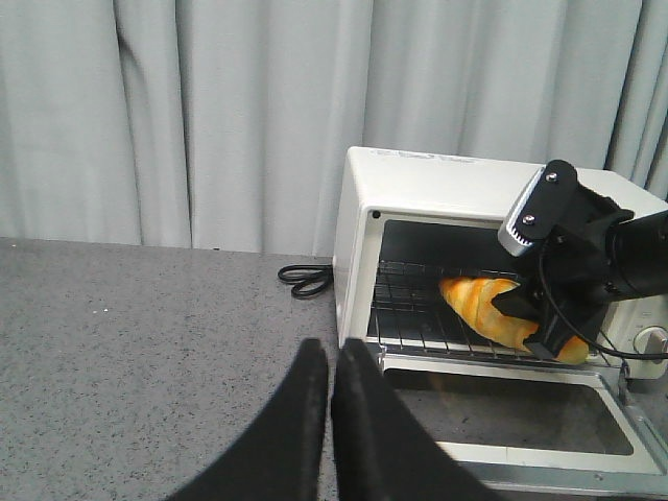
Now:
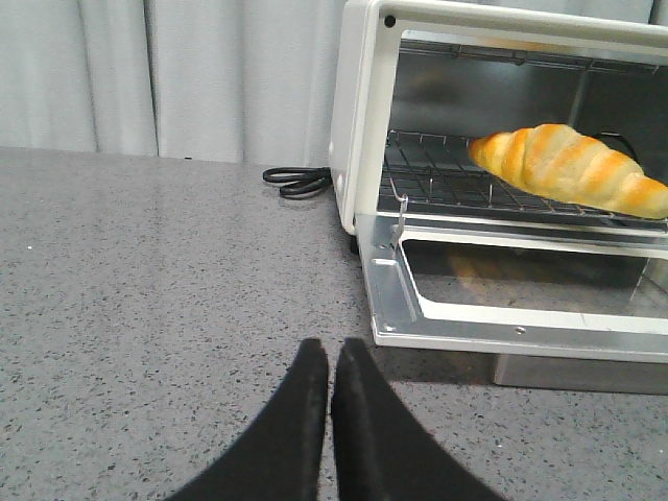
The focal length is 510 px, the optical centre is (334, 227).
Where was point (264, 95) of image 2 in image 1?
[281, 199]
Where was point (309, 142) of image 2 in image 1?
[318, 232]
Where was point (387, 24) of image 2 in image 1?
[374, 216]
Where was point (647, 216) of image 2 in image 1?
[568, 363]
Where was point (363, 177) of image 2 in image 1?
[355, 316]
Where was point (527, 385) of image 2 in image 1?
out of view
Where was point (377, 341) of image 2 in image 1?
hidden
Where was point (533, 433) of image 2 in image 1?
out of view
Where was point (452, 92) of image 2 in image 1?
hidden
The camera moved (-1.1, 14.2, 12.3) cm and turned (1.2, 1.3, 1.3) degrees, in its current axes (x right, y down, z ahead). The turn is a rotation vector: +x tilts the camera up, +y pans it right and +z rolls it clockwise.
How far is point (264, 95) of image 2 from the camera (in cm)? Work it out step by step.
Same point in image 1: (281, 199)
Lens distortion: small
With the camera's turn undone = (281, 199) rotated by (-1.2, -1.3, -1.3) degrees = (269, 211)
Parallax in y = 211 − 95 = 116 px
Pixels from centre = 211 − 227 = -16 px
Depth = (focal length × move down − pixels from centre × move ahead) ÷ parallax = (510 × 14.2 − (-16) × 12.3) ÷ 116 = (7242 − (-196.8)) ÷ 116 = 7438.8 ÷ 116 = 64.1 cm
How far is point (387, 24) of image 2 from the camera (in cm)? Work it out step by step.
Same point in image 1: (374, 216)
Lens distortion: small
With the camera's turn undone = (374, 216) rotated by (-1.2, -1.3, -1.3) degrees = (362, 226)
Parallax in y = 226 − 24 = 202 px
Pixels from centre = 226 − 227 = -1 px
Depth = (focal length × move down − pixels from centre × move ahead) ÷ parallax = (510 × 14.2 − (-1) × 12.3) ÷ 202 = (7242 − (-12.3)) ÷ 202 = 7254.3 ÷ 202 = 35.9 cm
